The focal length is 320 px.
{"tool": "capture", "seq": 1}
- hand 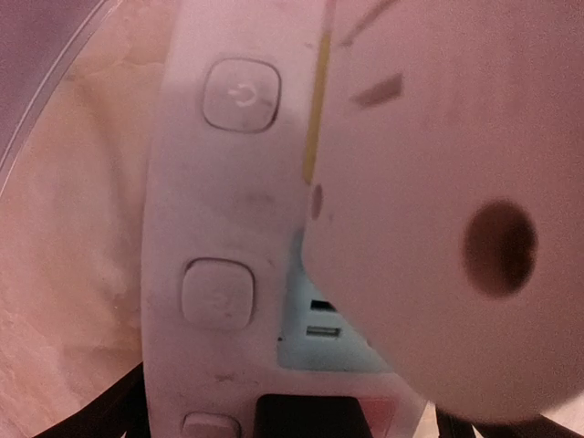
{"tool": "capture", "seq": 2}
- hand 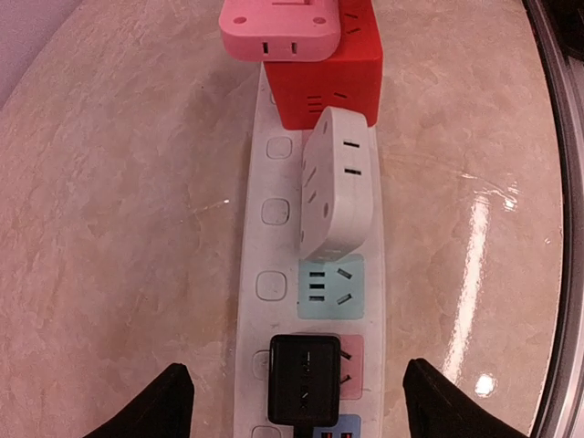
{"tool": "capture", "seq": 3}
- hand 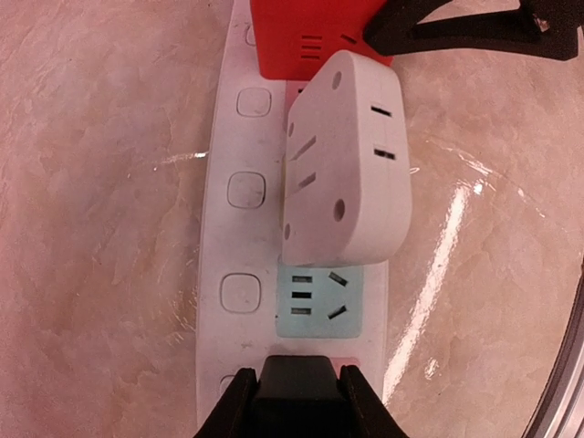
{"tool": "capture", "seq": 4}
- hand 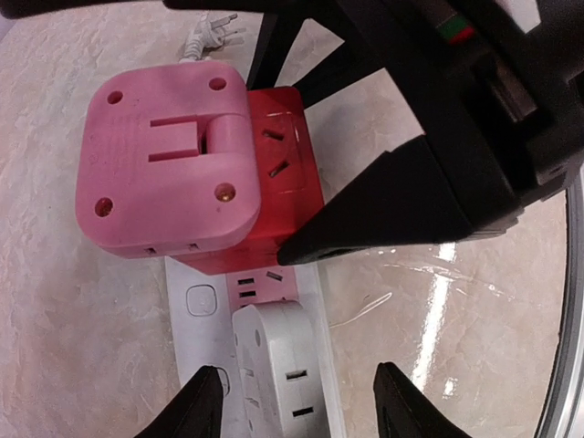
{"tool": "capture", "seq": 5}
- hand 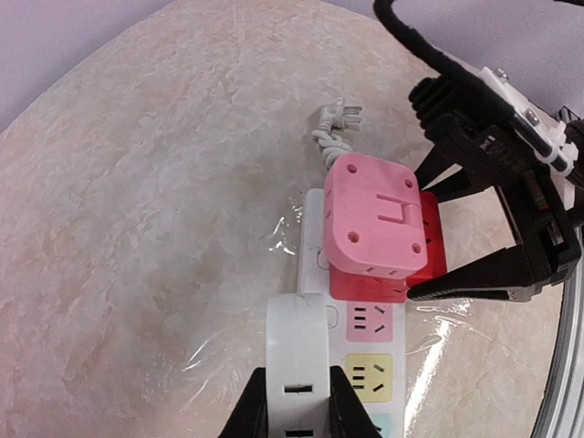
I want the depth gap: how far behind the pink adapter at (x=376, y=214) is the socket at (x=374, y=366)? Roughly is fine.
4cm behind.

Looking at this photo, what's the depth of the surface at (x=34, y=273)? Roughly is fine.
The camera is 23cm from the surface at (x=34, y=273).

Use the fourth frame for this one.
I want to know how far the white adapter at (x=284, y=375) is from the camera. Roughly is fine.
Somewhere near 9cm.

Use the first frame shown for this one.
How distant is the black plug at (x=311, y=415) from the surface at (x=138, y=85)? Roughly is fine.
10cm or so.

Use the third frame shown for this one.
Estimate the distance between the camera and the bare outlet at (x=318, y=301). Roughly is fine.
12cm or so.

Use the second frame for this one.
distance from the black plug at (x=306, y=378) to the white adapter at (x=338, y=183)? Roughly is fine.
Around 7cm.

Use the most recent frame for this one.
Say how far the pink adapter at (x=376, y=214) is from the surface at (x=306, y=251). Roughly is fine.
Looks like 10cm.

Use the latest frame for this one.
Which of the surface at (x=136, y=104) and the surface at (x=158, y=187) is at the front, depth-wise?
That's the surface at (x=158, y=187).

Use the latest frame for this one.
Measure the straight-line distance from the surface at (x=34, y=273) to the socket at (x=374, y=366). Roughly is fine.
Approximately 30cm.

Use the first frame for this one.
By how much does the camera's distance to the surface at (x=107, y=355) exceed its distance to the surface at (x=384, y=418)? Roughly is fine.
My estimate is 3cm.

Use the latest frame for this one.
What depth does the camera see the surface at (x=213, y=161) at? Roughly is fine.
The camera is 30cm from the surface at (x=213, y=161).

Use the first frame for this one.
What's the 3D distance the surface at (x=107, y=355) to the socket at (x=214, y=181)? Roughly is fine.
It's about 9cm.

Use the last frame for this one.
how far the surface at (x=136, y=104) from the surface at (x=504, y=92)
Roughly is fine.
36cm

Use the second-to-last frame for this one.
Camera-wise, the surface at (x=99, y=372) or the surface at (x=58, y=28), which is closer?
The surface at (x=99, y=372) is closer to the camera.

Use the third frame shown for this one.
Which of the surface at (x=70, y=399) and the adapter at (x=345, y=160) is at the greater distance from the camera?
It's the surface at (x=70, y=399).

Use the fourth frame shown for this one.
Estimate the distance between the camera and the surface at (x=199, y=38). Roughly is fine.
Roughly 24cm from the viewpoint.

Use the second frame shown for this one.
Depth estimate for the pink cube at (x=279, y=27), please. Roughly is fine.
Depth: 12cm.

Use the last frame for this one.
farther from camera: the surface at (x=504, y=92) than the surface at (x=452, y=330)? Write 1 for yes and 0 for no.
0

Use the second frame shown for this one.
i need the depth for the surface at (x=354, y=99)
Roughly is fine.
I'd estimate 16cm.

